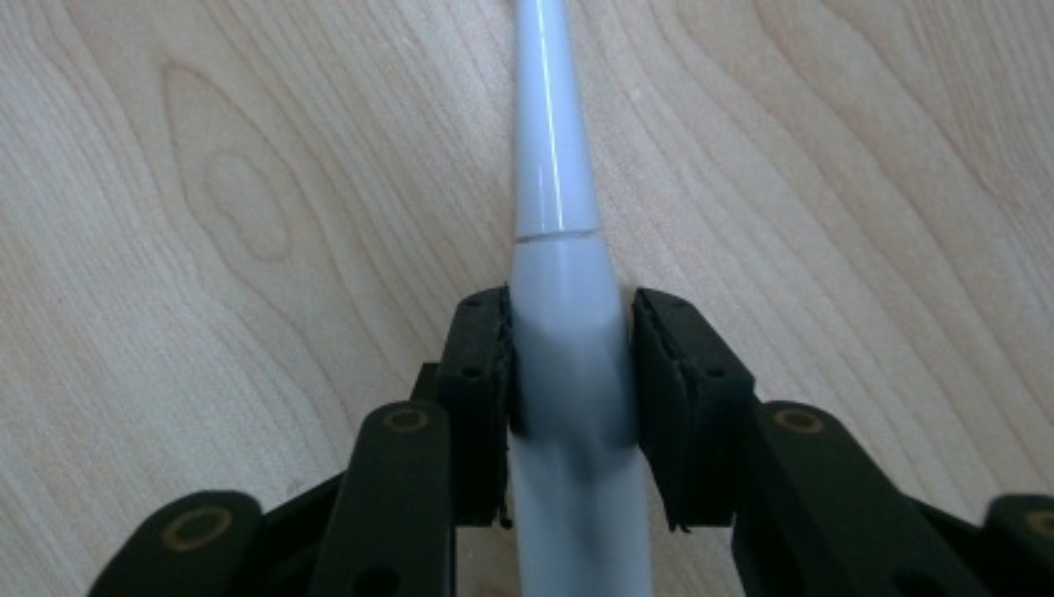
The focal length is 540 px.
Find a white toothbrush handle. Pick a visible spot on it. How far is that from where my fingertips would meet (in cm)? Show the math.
Where the fingertips would meet: at (568, 329), depth ≈ 11.2 cm
White toothbrush handle: at (560, 249), depth ≈ 8.3 cm
Ahead = object depth − fingertip depth = 8.3 − 11.2 = -2.9 cm
Right of the fingertips ≈ -0.4 cm
Down from the fingertips ≈ -1.4 cm
Straight-line distance = √(ahead² + right² + down²) = √((-2.9)² + (-0.4)² + (-1.4)²) = 3.2 cm
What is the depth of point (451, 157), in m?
0.109
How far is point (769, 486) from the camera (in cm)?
6.2
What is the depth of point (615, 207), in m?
0.110
